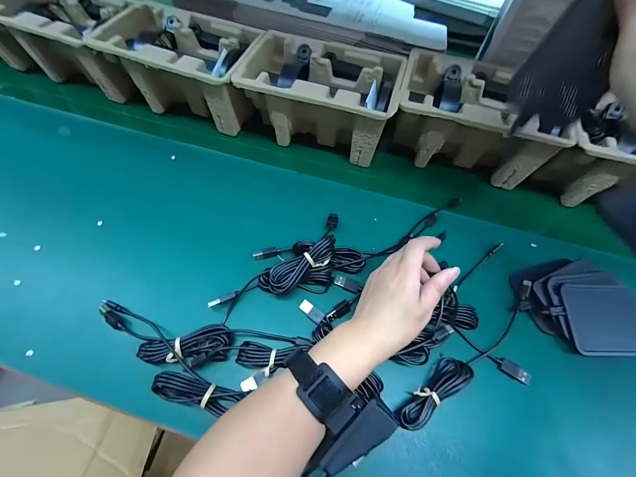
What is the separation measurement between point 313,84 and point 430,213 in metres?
0.238

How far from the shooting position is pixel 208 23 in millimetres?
457

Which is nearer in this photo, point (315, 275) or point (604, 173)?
point (315, 275)

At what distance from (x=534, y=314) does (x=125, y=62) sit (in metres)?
0.656

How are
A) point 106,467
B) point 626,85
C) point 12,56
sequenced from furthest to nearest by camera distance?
point 12,56, point 106,467, point 626,85

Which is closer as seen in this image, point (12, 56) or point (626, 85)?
point (626, 85)

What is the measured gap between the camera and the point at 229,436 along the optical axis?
23.6cm

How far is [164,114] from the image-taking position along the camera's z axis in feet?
1.642

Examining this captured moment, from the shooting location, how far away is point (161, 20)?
0.461m

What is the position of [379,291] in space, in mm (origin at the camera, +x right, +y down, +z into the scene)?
(59, 52, 275)

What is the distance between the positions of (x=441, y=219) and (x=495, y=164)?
0.450 ft

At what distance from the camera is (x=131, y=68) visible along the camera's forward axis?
42.7 cm

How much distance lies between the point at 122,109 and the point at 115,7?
0.512ft

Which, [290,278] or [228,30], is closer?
[290,278]

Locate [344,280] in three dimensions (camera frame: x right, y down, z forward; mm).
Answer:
(32, 52, 349)

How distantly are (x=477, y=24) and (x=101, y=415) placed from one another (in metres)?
0.932

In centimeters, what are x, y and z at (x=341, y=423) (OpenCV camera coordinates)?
(2.0, 15.7, 24.0)

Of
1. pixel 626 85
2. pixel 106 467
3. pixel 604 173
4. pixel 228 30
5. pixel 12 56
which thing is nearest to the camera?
pixel 626 85

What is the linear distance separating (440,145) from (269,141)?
27.6 centimetres

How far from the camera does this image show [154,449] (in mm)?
310

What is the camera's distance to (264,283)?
330 millimetres

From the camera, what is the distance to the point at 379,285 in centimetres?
28.1

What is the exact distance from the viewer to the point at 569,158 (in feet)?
1.248
